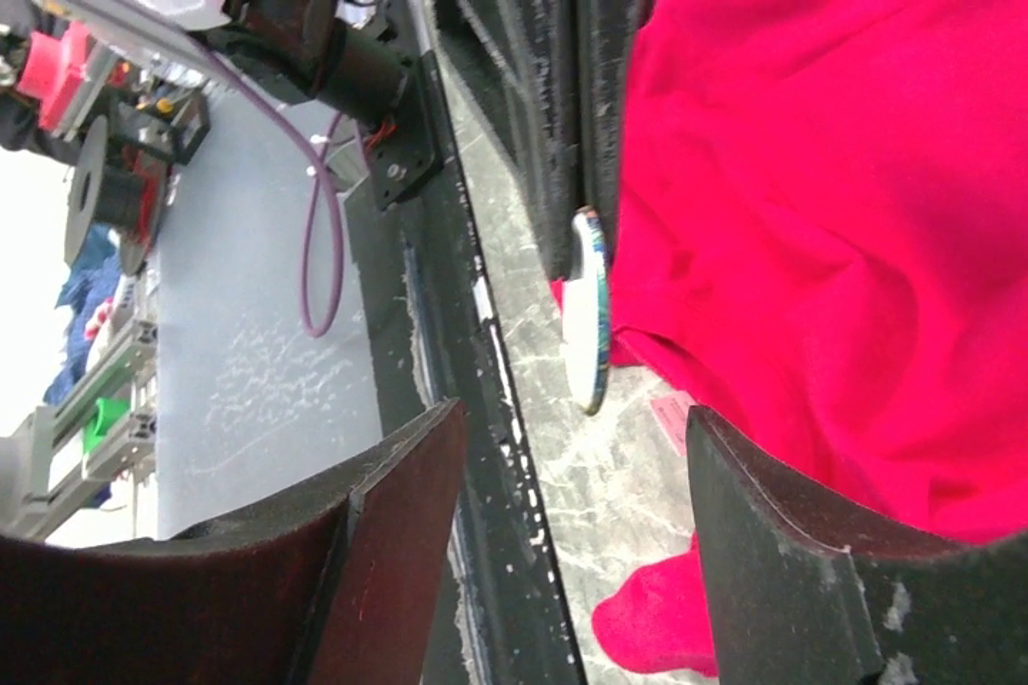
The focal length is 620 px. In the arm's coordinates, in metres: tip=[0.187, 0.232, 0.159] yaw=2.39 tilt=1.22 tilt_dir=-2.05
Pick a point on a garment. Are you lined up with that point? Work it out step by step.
Garment: pixel (903, 271)
Where the gripper would land if lowered straight down: (788, 455)
Offset right in the picture: about 0.055 m
Offset up in the picture: about 0.069 m
Picture right, in the arm's axes = (cos(yaw), sin(yaw)) = (cos(2.39), sin(2.39)) = (-0.731, 0.683)
Picture up, in the arm's axes = (-sin(yaw), cos(yaw)) = (-0.683, -0.731)
Move = offset right * picture right + offset up * picture up = 0.055 * (-0.731, 0.683) + 0.069 * (-0.683, -0.731) = (-0.087, -0.013) m
Target = tip + move = (0.187, 0.232) + (-0.087, -0.013) = (0.100, 0.219) m
Distance to move = sqrt((-0.087)^2 + (-0.013)^2) = 0.088 m
Lined up (within 0.02 m)? 0.088 >= 0.02, so no
